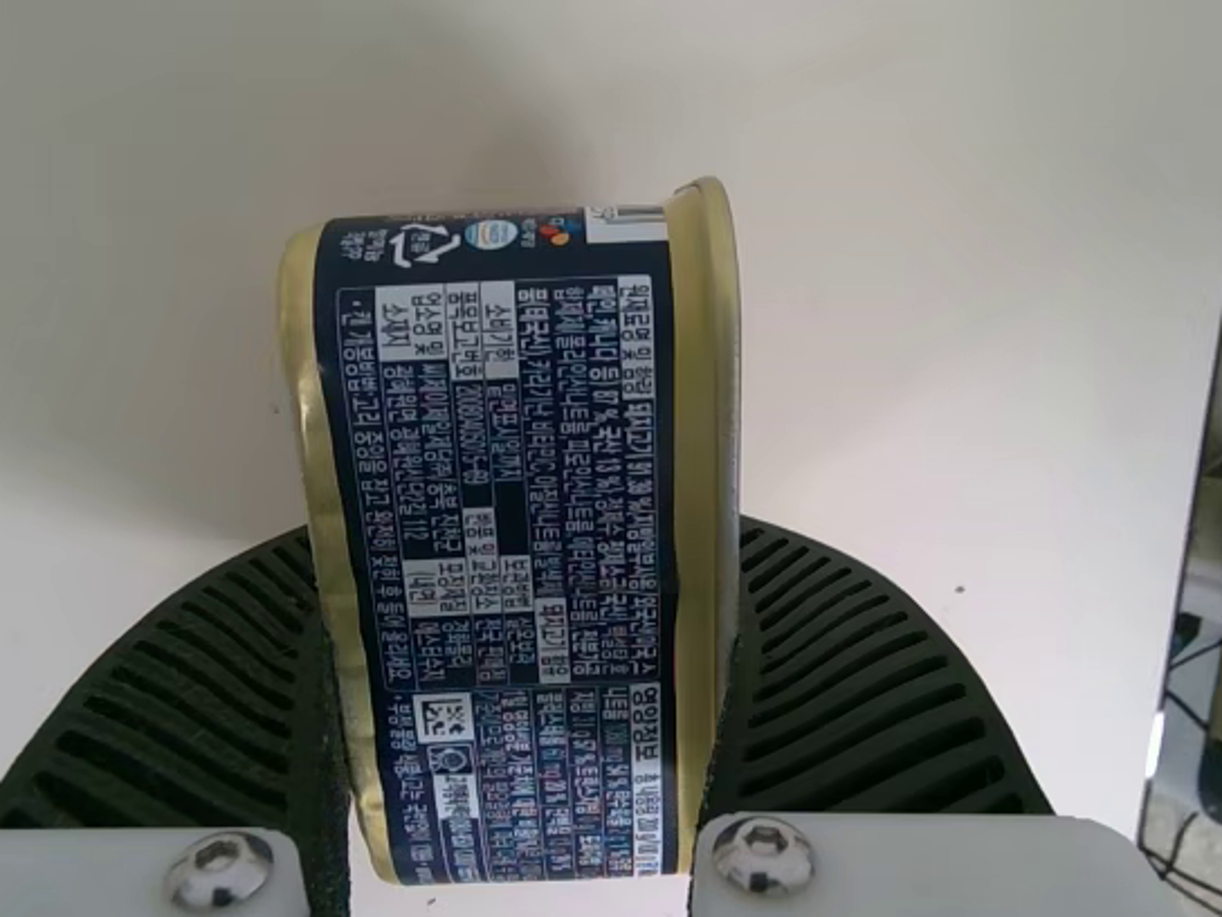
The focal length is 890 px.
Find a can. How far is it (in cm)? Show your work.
Location: (499, 700)
Opposite edges: (498, 213), (568, 879)
Apparent size = sqrt((568 - 498)^2 + (879 - 213)^2) = 670 px
True size ≈ 7.9 cm
Distance = focal length * true size / apparent size = 890 * 7.9 / 670 = 10.5 cm
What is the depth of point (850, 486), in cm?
19.3
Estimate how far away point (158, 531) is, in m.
0.156
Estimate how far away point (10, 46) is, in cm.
13.5
